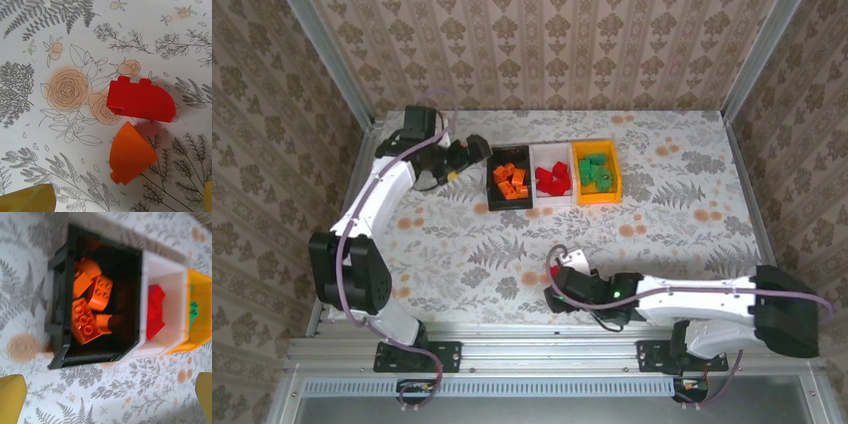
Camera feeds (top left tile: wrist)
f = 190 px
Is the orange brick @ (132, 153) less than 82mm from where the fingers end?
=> yep
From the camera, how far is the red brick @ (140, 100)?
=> Measured from the camera, the red brick @ (140, 100) is 130mm away.
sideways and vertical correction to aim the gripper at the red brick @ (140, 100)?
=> To line the gripper up with the red brick @ (140, 100), it should move 8mm right and 27mm up.
